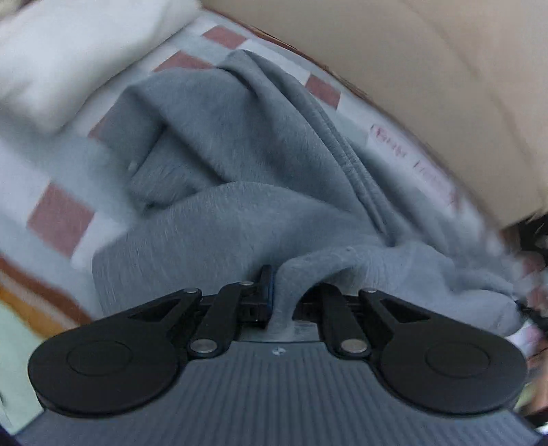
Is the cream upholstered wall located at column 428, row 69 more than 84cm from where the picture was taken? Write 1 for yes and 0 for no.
0

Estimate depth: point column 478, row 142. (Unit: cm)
Approximately 44.3cm.

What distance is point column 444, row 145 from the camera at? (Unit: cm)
It's about 49.1cm away.

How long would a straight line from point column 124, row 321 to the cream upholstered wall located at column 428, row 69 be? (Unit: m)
Looks like 0.560m.

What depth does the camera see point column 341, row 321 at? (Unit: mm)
75mm or so.

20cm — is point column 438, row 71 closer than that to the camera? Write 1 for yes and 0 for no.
0

